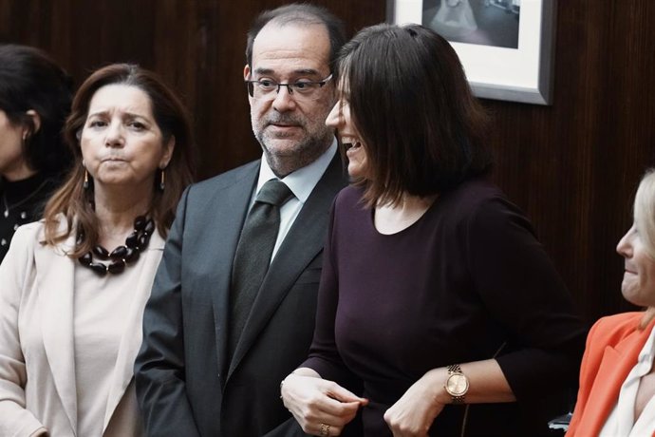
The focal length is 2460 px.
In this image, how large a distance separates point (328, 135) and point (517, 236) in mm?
1520

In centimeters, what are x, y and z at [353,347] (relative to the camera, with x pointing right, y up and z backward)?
(6, -30, -570)

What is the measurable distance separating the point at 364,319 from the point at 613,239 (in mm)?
1861

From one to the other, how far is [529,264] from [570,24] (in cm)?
204

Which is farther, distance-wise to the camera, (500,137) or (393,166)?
(500,137)

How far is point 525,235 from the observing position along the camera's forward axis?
5.41 meters

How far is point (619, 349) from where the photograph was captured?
5.30m

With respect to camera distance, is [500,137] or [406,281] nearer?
[406,281]

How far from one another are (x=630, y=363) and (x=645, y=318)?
0.12 metres

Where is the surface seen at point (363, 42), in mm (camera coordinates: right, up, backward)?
(82, 407, -5676)

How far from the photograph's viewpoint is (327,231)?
6.15m

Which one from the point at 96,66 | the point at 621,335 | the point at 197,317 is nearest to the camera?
the point at 621,335

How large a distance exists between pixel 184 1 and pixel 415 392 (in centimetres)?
361

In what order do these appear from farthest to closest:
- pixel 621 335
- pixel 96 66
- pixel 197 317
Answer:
pixel 96 66 → pixel 197 317 → pixel 621 335

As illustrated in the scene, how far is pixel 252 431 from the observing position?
6.41 meters

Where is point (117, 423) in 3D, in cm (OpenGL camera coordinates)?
(-60, -59, -705)

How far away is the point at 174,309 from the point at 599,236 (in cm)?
137

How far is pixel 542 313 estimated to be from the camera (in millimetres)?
5367

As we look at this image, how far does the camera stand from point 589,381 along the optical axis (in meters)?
5.32

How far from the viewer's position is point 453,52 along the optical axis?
18.5ft

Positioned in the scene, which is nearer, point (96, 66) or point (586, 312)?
point (586, 312)

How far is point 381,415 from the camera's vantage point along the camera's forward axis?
5.66 m

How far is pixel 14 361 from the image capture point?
286 inches
